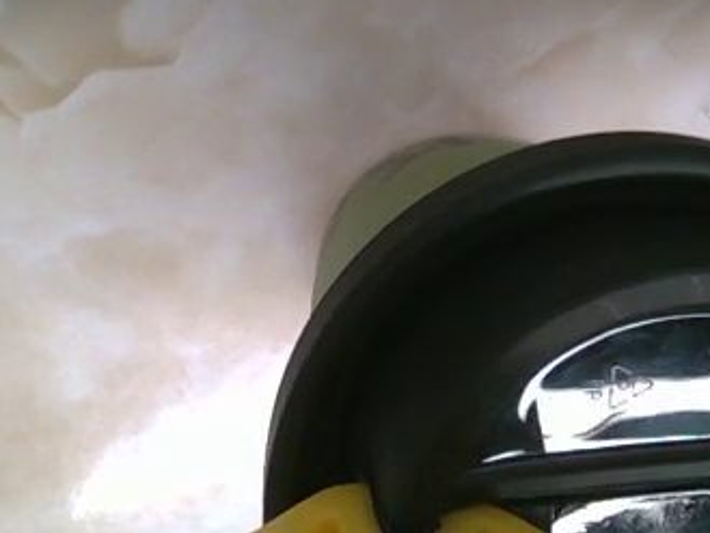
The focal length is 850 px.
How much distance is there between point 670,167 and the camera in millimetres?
89

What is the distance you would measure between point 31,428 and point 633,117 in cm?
16.3

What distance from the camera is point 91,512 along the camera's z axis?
0.696 ft

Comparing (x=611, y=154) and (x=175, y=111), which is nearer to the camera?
(x=611, y=154)

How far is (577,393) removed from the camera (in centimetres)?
8.5

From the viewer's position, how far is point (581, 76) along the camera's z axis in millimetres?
202

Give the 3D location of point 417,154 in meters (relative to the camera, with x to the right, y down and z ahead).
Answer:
(0.015, -0.027, 0.200)

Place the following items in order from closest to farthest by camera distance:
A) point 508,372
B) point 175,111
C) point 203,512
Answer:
point 508,372 < point 175,111 < point 203,512

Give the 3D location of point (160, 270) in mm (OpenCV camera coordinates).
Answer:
(-44, 1, 198)

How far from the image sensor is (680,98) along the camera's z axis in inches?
8.18

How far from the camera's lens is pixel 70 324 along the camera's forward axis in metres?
0.198

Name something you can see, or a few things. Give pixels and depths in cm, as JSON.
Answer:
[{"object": "glossy black plastic lid", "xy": [695, 395], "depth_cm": 8.7}, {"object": "smooth marbled table", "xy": [46, 244], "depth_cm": 19.2}]

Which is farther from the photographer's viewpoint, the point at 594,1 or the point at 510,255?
the point at 594,1

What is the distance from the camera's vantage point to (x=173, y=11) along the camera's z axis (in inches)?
7.19

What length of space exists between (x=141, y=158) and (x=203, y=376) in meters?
0.054

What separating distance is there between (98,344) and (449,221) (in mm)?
133

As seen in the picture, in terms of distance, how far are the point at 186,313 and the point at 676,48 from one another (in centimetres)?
13.5

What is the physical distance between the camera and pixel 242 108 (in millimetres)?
191
